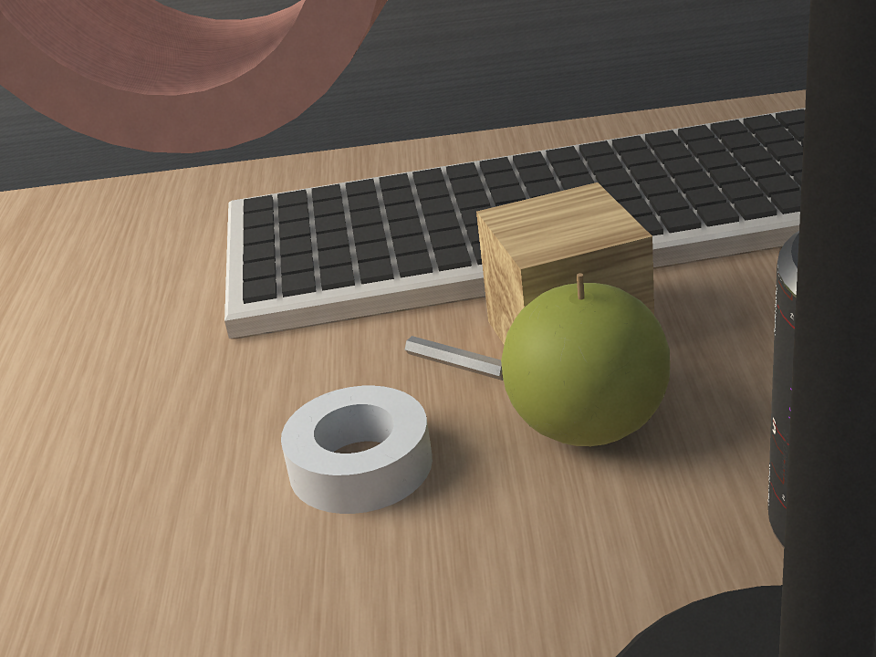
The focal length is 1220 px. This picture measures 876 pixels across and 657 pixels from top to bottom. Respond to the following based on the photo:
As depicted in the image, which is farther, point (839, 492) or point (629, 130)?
point (629, 130)

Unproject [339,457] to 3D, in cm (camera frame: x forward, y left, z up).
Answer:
(46.8, 3.8, -4.9)

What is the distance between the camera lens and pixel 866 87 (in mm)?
226

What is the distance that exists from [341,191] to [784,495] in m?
0.345

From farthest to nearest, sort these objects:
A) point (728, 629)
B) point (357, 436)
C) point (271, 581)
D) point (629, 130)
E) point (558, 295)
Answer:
1. point (629, 130)
2. point (357, 436)
3. point (558, 295)
4. point (271, 581)
5. point (728, 629)

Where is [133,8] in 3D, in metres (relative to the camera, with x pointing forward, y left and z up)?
(0.293, 0.073, 0.076)

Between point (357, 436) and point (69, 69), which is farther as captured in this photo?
point (357, 436)

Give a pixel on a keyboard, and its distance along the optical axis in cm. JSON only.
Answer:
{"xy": [435, 225], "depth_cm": 62.5}

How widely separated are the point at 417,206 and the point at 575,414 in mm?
228

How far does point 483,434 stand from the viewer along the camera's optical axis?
50.1 centimetres

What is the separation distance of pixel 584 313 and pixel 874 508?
0.189 m

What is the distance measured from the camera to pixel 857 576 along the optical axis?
29.1 cm

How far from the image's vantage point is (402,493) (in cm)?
47.1

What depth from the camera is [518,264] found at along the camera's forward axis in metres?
0.499

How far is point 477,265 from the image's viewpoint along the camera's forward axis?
59.2 cm

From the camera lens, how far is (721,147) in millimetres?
665

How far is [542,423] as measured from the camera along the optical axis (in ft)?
1.532

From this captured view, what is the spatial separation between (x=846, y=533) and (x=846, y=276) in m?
0.069
